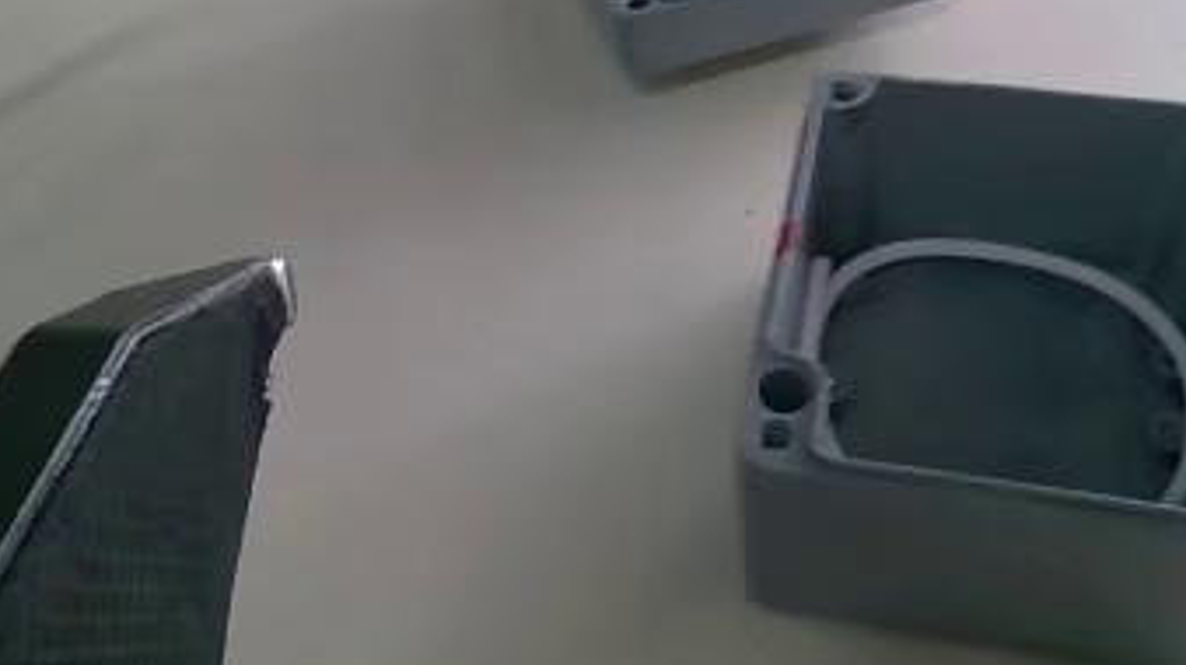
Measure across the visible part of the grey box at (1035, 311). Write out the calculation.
Actual size ≈ 8.3 cm
Edges: (1005, 641), (1056, 97)
Apparent size = √((1056 - 1005)² + (641 - 97)²) = 546 px
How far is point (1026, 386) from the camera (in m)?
0.220
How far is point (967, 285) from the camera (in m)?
0.231
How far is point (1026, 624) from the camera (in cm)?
19.3
